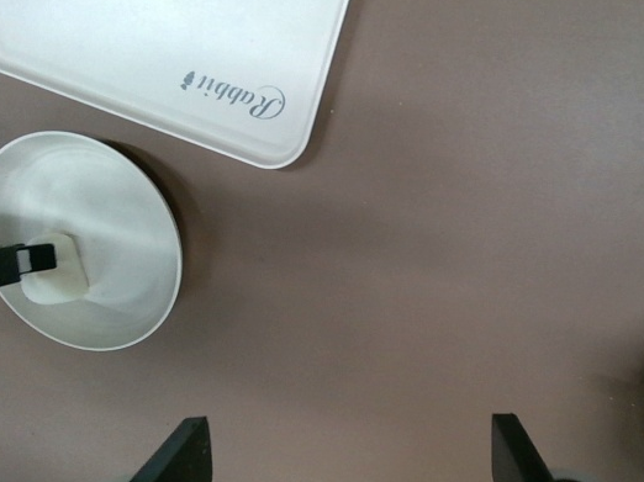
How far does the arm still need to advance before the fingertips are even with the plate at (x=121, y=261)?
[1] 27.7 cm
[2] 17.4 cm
[1]
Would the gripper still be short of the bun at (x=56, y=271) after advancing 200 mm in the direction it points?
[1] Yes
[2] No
[1]
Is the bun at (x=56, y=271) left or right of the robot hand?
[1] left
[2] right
[1]
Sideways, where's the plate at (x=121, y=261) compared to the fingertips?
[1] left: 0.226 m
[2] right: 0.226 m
[1]
